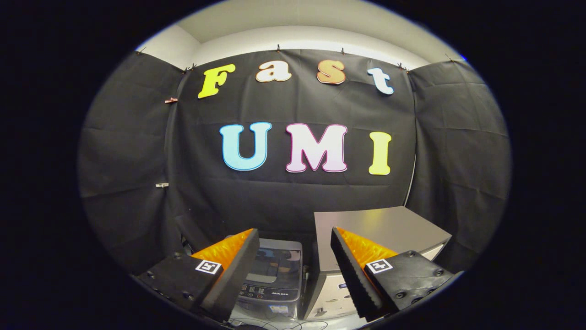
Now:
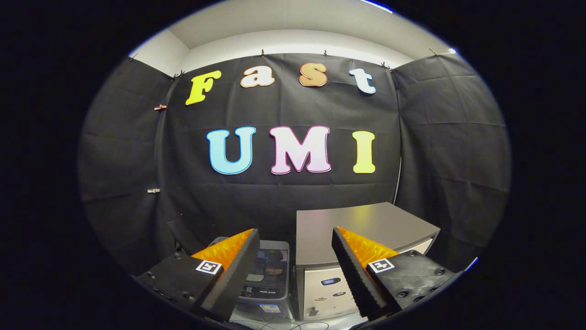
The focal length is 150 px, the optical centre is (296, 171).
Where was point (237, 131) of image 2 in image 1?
[252, 126]
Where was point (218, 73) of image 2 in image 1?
[232, 67]
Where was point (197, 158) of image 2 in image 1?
[209, 153]
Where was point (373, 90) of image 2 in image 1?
[391, 90]
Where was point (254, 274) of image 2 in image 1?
[266, 275]
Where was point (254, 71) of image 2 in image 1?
[270, 66]
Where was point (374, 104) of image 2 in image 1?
[391, 105]
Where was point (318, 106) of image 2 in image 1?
[336, 104]
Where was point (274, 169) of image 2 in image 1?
[289, 167]
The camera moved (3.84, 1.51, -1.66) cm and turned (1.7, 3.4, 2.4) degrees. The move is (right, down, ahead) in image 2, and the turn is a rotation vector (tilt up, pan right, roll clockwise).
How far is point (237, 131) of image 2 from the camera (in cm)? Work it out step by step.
Same point in image 1: (252, 126)
Lens distortion: too large to triangulate
Depth ≈ 82.1 cm
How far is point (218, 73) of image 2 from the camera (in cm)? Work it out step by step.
Same point in image 1: (232, 67)
Lens distortion: too large to triangulate
Depth ≈ 76.2 cm
